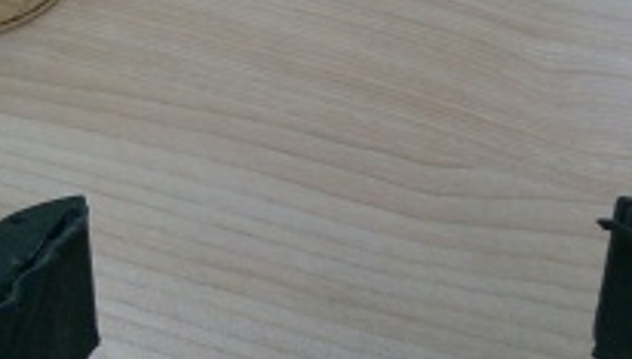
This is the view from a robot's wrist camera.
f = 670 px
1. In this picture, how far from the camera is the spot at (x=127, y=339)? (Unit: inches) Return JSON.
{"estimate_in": 5.8}
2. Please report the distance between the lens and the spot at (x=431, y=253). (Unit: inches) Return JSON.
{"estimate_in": 6.6}
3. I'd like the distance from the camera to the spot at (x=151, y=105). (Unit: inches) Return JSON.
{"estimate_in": 7.6}
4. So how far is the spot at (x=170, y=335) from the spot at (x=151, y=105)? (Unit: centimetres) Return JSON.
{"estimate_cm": 7.4}
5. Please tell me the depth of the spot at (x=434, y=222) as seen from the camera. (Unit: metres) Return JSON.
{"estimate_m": 0.173}
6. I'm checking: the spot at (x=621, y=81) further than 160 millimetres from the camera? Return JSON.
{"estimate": true}
